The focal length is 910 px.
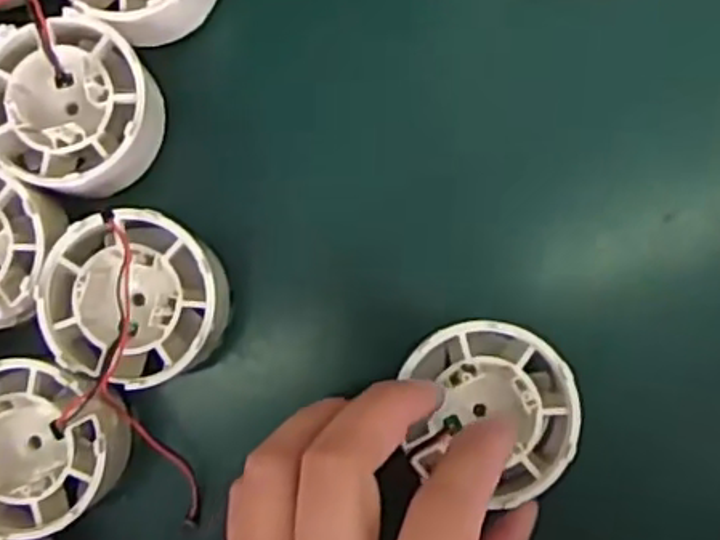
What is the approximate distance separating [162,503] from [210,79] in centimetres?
14.6

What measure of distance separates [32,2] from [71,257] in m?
0.076

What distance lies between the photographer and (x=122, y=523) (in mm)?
301

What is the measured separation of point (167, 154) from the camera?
30.2cm

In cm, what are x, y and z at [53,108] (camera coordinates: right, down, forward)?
(-9.5, -5.0, 27.8)

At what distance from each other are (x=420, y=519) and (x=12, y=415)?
0.415ft

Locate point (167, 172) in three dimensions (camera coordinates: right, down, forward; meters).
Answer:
(-0.065, -0.033, 0.303)

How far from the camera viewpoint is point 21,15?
0.268 metres

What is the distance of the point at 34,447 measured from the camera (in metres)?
0.273

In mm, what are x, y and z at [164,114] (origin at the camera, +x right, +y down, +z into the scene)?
(-65, -51, 297)

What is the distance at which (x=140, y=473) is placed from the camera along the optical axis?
0.303 metres

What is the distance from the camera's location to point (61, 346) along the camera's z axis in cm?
26.6

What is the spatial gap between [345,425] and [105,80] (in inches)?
4.99

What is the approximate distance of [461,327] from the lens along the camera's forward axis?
0.855 ft

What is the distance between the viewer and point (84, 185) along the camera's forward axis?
0.266m

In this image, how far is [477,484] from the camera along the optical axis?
0.739ft
